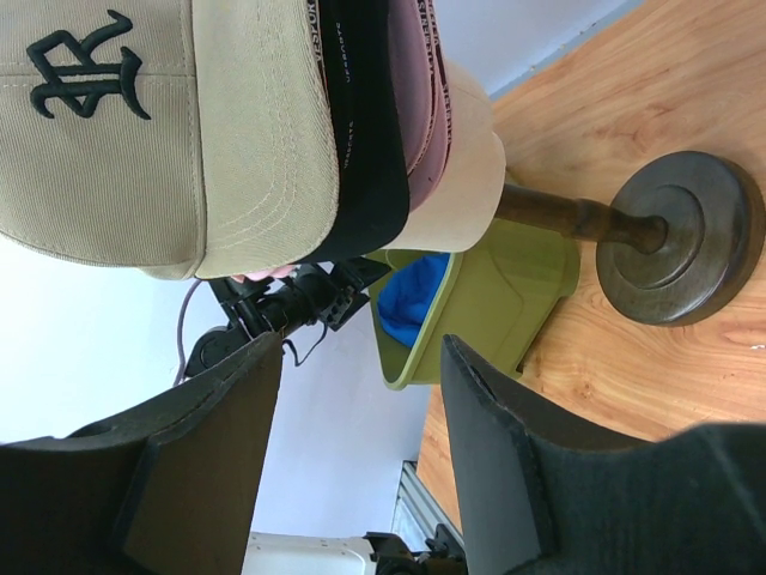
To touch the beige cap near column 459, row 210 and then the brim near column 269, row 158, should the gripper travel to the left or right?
left
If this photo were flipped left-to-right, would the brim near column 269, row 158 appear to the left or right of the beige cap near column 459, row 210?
right
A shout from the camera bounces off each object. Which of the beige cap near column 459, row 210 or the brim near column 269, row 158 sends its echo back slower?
the beige cap
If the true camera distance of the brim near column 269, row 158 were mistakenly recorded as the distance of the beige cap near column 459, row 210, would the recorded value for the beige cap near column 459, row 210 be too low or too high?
too low
